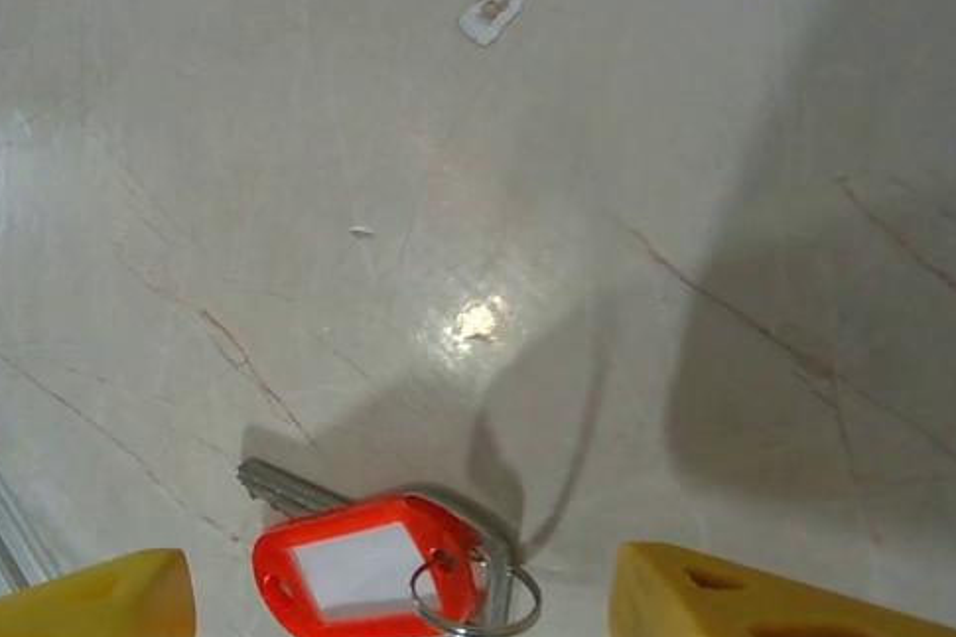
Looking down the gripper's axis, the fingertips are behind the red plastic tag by 0.027 m.
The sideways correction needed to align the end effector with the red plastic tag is 0.011 m left.
